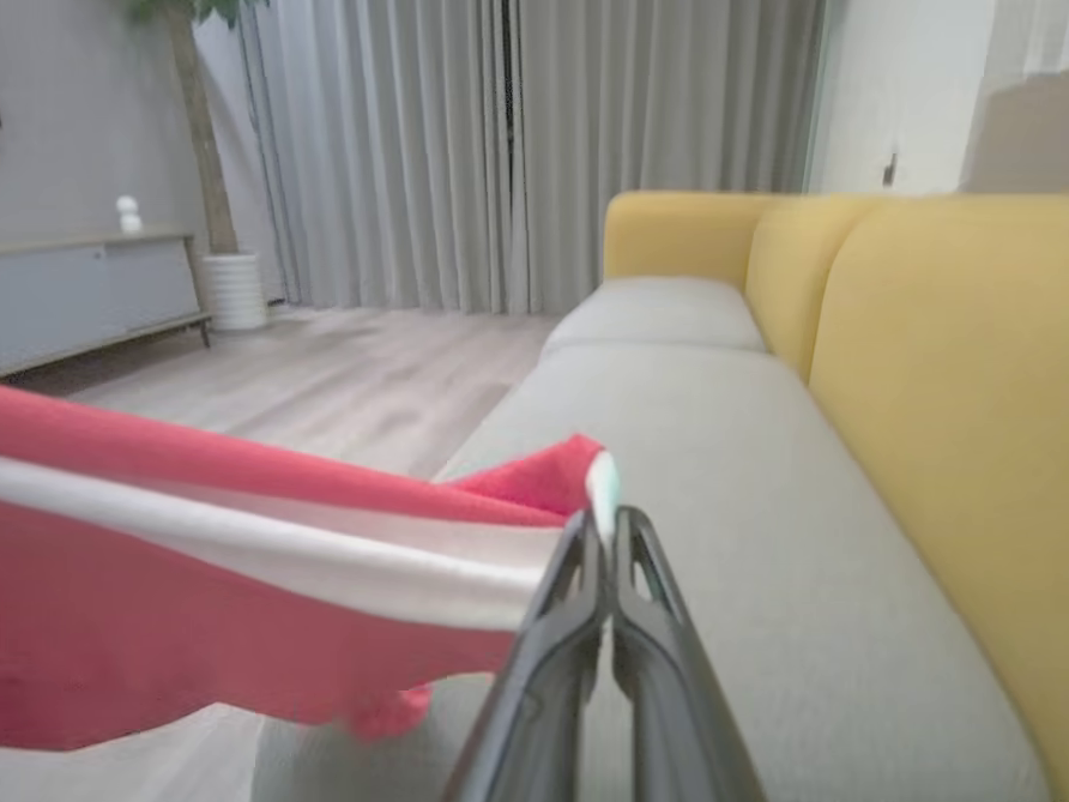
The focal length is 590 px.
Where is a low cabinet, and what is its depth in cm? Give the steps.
Pixel: (13, 301)
Edges: (10, 247), (26, 368)
Apparent size = sqrt((26 - 10)^2 + (368 - 247)^2) = 122 px
Physical size: about 35.9 cm
Distance = focal length * physical size / apparent size = 590 * 35.9 / 122 = 173.6 cm
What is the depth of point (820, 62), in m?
2.69
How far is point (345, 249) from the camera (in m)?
3.33
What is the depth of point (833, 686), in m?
0.41
